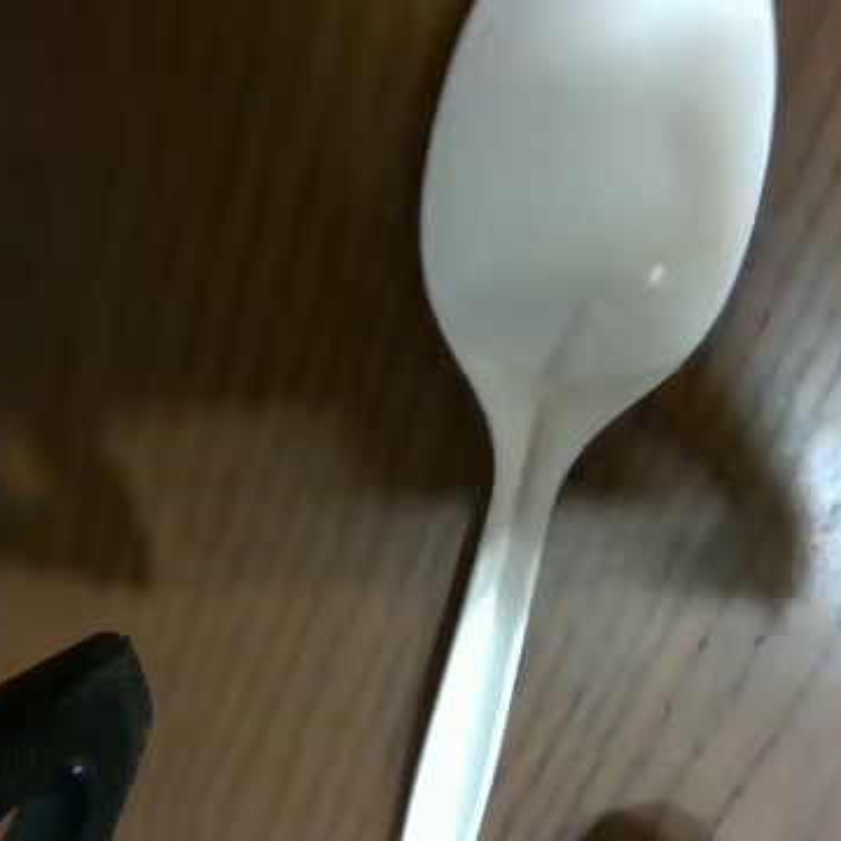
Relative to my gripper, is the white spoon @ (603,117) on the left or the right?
right
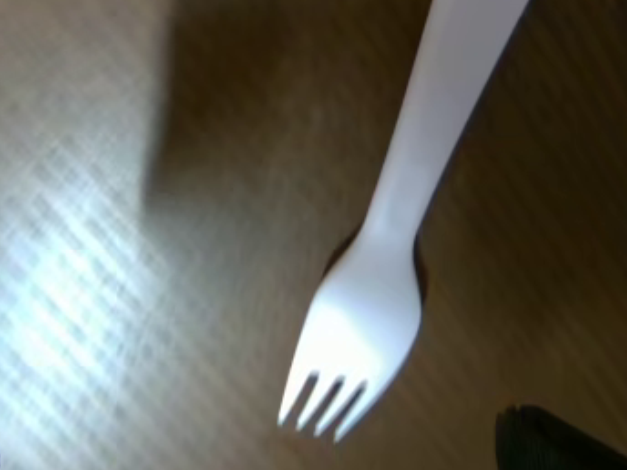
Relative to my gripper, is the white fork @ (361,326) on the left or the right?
right
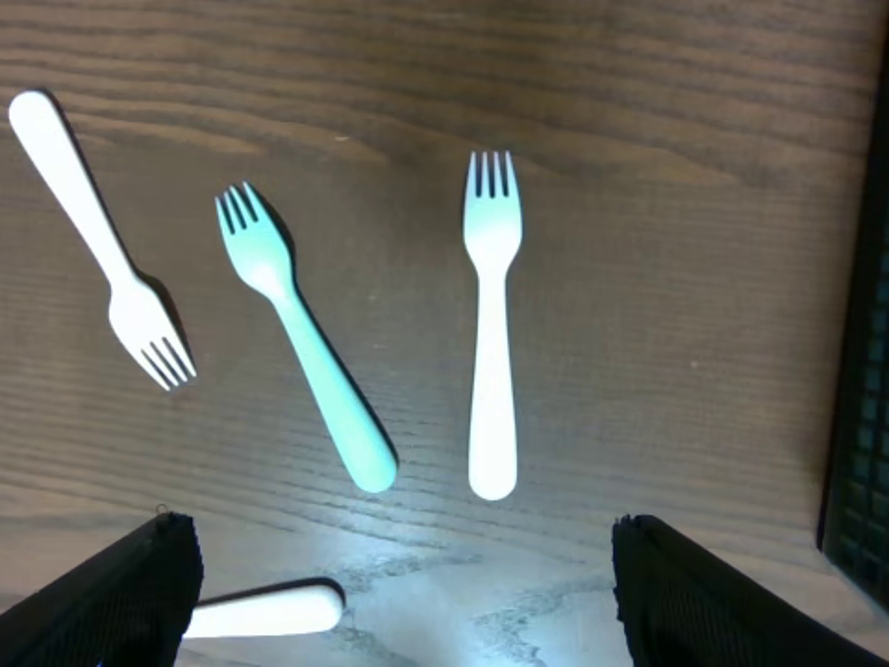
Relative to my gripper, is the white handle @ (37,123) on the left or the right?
left
